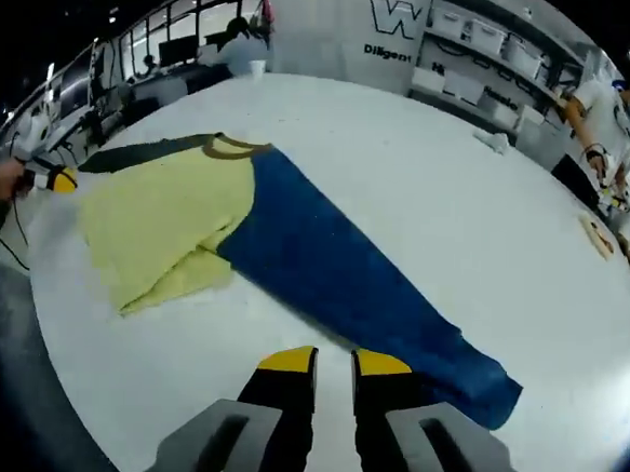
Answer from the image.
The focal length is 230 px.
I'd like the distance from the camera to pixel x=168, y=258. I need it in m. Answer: 0.19
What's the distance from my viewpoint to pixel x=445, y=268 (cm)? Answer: 21
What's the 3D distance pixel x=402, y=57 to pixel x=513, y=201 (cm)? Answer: 233
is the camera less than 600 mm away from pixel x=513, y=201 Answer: Yes
